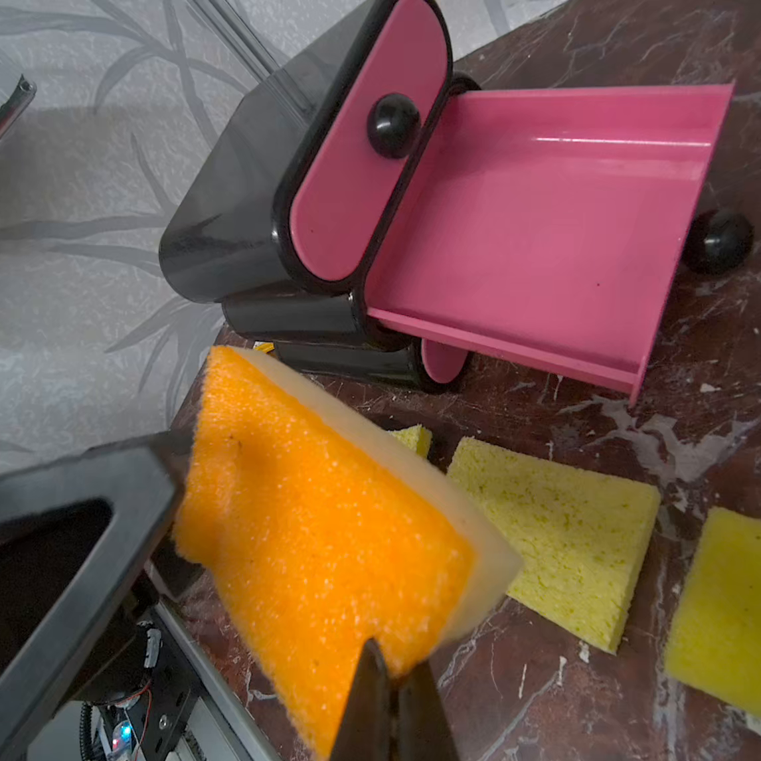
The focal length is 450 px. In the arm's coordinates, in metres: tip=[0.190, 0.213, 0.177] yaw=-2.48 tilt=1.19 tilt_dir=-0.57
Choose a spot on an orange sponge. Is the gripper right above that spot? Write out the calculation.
Orange sponge: at (335, 535)
Where the gripper would land: (627, 702)
Gap right in the image ≈ -0.002 m
Gap up in the image ≈ 0.020 m
Image right, in the arm's axes = (cos(yaw), sin(yaw)) = (cos(-2.48), sin(-2.48)) = (-0.789, -0.614)
Image up, in the arm's axes = (-sin(yaw), cos(yaw)) = (0.614, -0.789)
Move = gap right · image right + gap up · image up = -0.002 · (-0.789, -0.614) + 0.020 · (0.614, -0.789) = (0.014, -0.015) m
Target = tip + move = (0.190, 0.213) + (0.014, -0.015) = (0.204, 0.198) m
Distance to move = √(0.014² + (-0.015)²) = 0.021 m
Lined up (within 0.02 m)? 0.021 ≥ 0.02, so no
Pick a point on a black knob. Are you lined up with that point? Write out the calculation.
Black knob: at (397, 117)
Where the gripper would land: (627, 702)
Gap right in the image ≈ -0.005 m
Gap up in the image ≈ 0.244 m
Image right, in the arm's axes = (cos(yaw), sin(yaw)) = (cos(-2.48), sin(-2.48)) = (-0.789, -0.614)
Image up, in the arm's axes = (-sin(yaw), cos(yaw)) = (0.614, -0.789)
Move = gap right · image right + gap up · image up = -0.005 · (-0.789, -0.614) + 0.244 · (0.614, -0.789) = (0.154, -0.189) m
Target = tip + move = (0.190, 0.213) + (0.154, -0.189) = (0.344, 0.024) m
Distance to move = √(0.154² + (-0.189)²) = 0.244 m
Lined up (within 0.02 m)? 0.244 ≥ 0.02, so no
